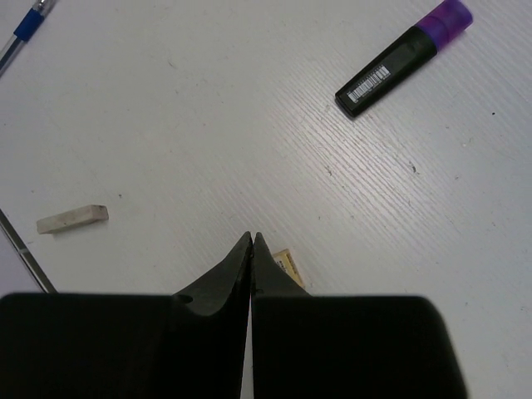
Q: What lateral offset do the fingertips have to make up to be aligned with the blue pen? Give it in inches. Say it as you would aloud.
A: Left eight inches.
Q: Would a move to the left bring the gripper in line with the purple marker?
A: Nope.
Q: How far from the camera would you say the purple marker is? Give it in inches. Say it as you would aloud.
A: Nine inches.
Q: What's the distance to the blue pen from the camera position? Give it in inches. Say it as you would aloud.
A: Twelve inches.
